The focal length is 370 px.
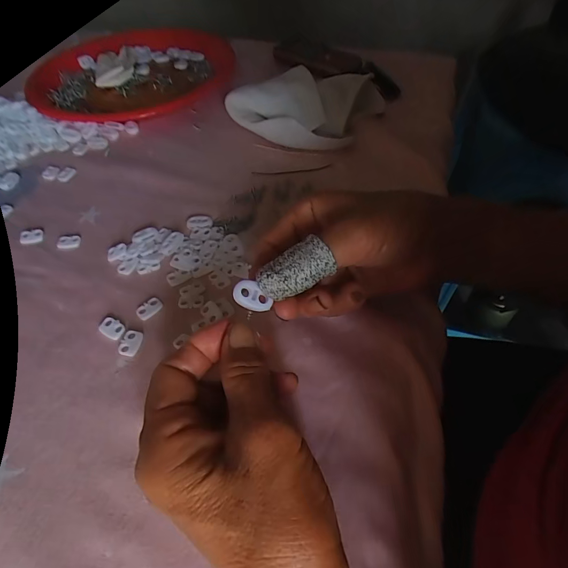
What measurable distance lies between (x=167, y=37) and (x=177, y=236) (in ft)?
1.298

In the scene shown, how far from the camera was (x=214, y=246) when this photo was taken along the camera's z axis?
0.301 metres

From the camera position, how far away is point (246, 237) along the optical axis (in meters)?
0.309

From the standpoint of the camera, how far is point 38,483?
203 millimetres

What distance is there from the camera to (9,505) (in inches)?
7.71

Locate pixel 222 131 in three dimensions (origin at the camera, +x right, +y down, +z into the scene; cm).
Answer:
(-6.8, -16.9, 41.2)

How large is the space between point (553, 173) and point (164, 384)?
17.88 inches

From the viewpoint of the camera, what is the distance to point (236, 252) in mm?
298

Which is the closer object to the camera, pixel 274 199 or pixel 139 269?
pixel 139 269

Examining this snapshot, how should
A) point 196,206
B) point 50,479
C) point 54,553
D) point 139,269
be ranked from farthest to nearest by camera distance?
point 196,206 → point 139,269 → point 50,479 → point 54,553

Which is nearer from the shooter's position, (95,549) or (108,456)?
(95,549)

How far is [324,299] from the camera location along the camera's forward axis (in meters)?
0.218

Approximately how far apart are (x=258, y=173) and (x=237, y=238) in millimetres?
94

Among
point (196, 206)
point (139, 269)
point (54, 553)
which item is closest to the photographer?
point (54, 553)

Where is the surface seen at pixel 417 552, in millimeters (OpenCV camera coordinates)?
(68, 137, 190)

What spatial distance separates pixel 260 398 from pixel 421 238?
0.422 feet

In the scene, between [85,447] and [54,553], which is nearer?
[54,553]

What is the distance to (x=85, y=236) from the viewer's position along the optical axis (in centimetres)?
32.1

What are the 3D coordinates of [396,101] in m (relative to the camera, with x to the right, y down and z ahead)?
(0.131, -0.213, 0.435)

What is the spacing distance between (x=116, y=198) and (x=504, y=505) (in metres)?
0.363

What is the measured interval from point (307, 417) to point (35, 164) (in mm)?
374

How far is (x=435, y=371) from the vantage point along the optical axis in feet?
0.789

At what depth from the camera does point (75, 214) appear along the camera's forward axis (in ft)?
1.106
